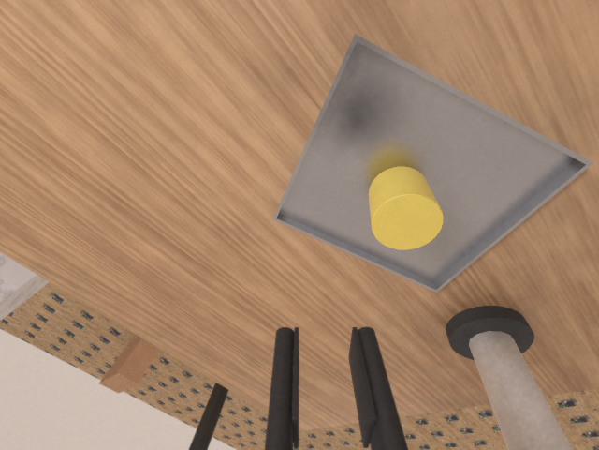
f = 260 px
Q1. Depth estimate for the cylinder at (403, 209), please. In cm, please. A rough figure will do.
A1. 20 centimetres

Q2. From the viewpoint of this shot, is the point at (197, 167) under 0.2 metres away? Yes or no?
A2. no

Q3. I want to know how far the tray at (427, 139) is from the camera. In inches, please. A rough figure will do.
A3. 9 inches

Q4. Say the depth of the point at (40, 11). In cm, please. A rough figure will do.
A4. 22 centimetres

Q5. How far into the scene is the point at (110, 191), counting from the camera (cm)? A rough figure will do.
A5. 31 centimetres

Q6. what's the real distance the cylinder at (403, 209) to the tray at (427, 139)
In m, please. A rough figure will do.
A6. 0.07 metres

